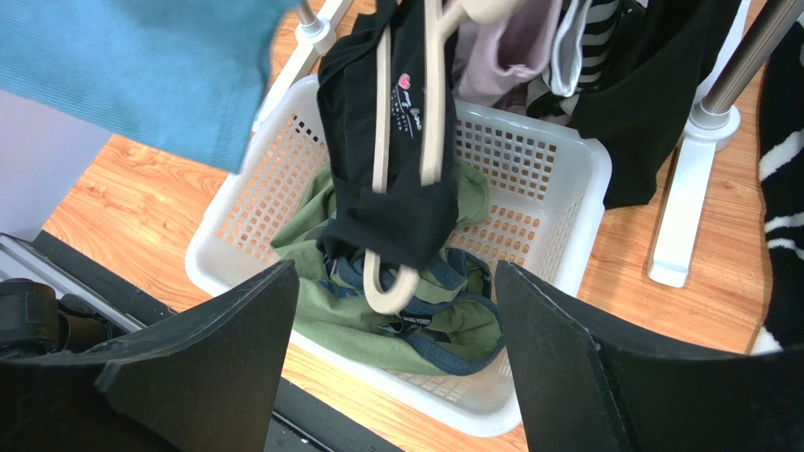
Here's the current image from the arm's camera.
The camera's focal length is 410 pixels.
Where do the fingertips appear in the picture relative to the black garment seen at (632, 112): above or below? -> Below.
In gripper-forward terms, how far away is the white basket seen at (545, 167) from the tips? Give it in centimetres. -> 20.9
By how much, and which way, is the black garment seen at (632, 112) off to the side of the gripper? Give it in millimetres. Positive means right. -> +156
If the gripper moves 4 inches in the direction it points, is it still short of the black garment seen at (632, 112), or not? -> Yes.
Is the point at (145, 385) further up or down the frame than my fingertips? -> Down.
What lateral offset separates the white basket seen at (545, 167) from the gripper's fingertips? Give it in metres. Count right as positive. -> +0.143
